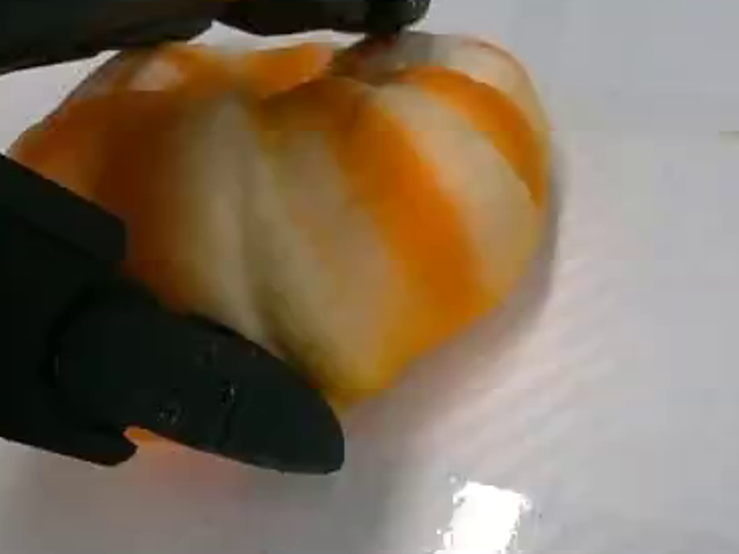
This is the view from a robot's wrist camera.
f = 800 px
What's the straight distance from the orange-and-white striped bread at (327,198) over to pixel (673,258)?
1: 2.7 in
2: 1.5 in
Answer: 1
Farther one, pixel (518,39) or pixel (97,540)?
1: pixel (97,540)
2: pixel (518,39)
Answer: 2
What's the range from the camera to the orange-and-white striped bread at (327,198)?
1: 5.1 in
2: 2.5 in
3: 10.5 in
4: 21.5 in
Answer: 1
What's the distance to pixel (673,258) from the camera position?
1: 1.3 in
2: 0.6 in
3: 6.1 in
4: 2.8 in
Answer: 3
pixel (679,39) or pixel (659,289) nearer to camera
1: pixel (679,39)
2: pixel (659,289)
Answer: 2
